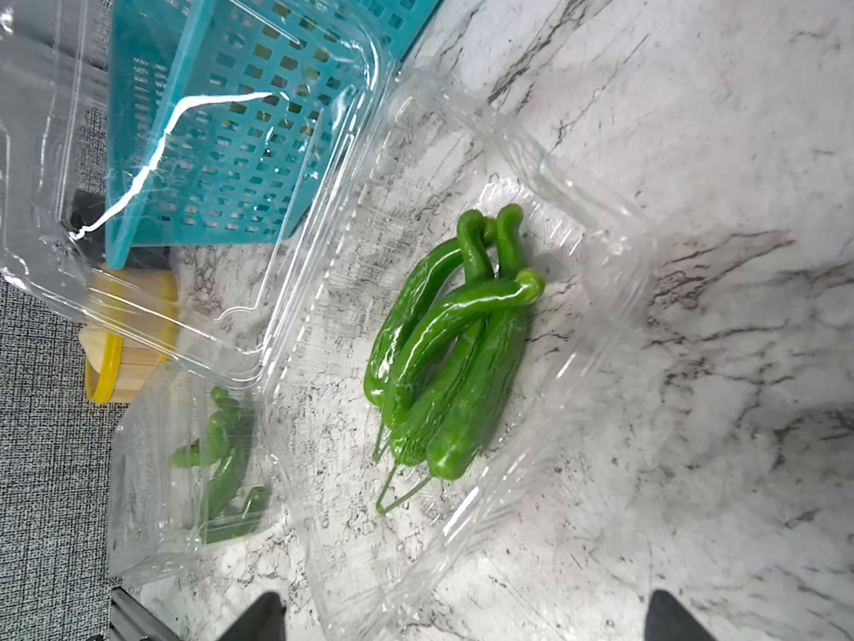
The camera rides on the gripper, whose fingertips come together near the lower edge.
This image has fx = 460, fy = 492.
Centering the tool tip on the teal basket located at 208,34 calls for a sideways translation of 114 mm left.
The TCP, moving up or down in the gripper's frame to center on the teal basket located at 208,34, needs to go 118 mm up.
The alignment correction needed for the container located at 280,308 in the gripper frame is 147 mm left and 38 mm down.
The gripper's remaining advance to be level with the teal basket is 174 mm.
